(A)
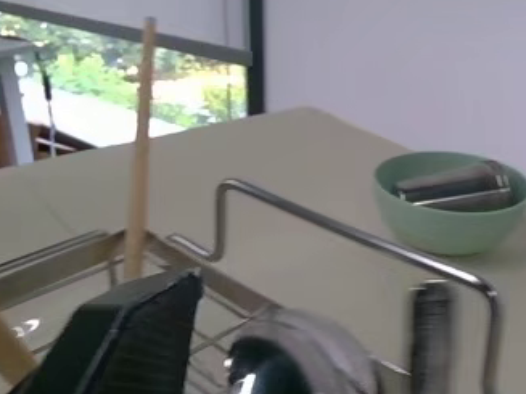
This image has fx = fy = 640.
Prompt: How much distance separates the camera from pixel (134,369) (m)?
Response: 0.075 m

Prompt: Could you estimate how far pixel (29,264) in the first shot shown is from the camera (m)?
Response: 0.237 m

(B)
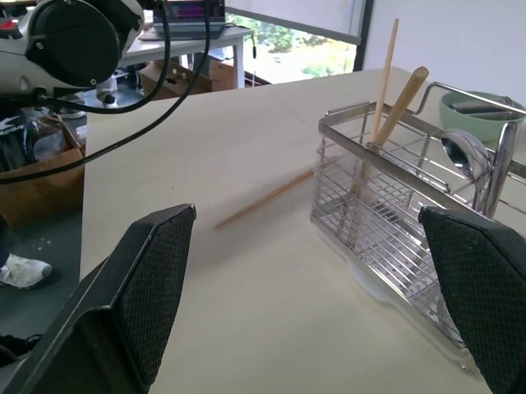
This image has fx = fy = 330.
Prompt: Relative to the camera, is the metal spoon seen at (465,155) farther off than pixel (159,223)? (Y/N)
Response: Y

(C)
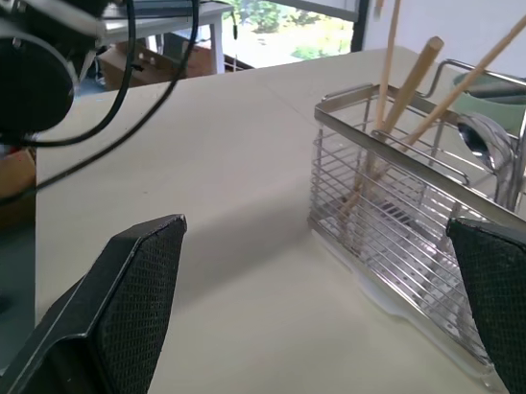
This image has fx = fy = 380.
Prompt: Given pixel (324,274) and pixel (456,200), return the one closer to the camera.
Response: pixel (456,200)

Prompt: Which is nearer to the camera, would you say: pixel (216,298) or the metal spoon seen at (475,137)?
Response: the metal spoon seen at (475,137)

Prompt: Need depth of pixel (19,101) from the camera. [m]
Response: 0.228 m

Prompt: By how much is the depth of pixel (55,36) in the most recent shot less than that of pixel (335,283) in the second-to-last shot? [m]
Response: 0.079 m

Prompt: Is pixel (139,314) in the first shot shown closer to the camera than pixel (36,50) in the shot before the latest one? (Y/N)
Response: Y

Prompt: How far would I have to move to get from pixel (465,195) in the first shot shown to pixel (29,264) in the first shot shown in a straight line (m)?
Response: 0.379 m

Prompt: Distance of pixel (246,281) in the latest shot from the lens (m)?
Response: 0.333 m

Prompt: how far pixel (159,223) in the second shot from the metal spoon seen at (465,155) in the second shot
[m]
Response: 0.243 m

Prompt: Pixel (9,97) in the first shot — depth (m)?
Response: 1.299 m

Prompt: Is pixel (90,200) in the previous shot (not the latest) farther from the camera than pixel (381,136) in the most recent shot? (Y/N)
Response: Y

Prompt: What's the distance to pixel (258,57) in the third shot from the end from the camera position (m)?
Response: 1.156 m

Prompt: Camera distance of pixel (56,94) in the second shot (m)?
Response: 0.256 m

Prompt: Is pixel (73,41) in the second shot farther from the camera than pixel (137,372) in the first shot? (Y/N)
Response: Y

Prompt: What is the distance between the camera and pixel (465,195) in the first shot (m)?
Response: 0.518 m

